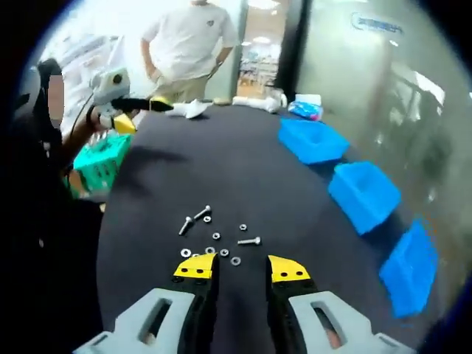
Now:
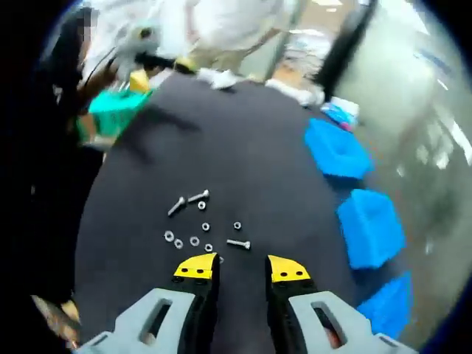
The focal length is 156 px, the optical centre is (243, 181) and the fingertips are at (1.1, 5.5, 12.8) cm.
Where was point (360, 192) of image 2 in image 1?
[342, 167]
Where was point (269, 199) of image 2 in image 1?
[264, 199]
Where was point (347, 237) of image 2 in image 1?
[346, 209]
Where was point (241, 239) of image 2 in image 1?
[250, 237]
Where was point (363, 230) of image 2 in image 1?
[358, 200]
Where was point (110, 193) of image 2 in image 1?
[120, 229]
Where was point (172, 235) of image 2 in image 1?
[188, 251]
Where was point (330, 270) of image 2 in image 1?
[341, 244]
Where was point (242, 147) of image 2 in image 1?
[227, 162]
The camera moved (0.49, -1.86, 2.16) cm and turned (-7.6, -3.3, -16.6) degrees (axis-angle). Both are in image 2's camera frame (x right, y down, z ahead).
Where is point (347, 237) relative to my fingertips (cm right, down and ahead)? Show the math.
Match in image 1: (346, 209)
Lens distortion: too large to triangulate
Depth ≈ 19.3 cm
Right of the camera ≈ 16.2 cm
Down from the camera ≈ 8.6 cm
Offset = (right, down, depth) − fingertips = (16.2, 8.6, 19.3) − (1.1, 5.5, 12.8) = (15.1, 3.1, 6.5) cm
Between the fingers? no
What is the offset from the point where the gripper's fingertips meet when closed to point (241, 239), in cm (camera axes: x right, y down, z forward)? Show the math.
Match in image 1: (250, 237)
Lens distortion: small
Without the rotation = (250, 237) rotated by (7.6, 3.3, 16.6) degrees = (246, 216)
Shift in y = 216 − 239 = -23 px
Pixels from centre = 216 − 181 = 35 px
Depth = (focal length × move down − pixels from centre × move ahead) ÷ shift = (156 × (-1.86) − 35 × 2.16) ÷ (-23) = (-290.16 − 75.6) ÷ (-23) = -365.76 ÷ (-23) = 15.9 cm
Right of the camera ≈ -0.3 cm
Down from the camera ≈ 6.2 cm
Offset = (right, down, depth) − fingertips = (-0.3, 6.2, 15.9) − (1.1, 5.5, 12.8) = (-1.4, 0.7, 3.1) cm
Between the fingers? no
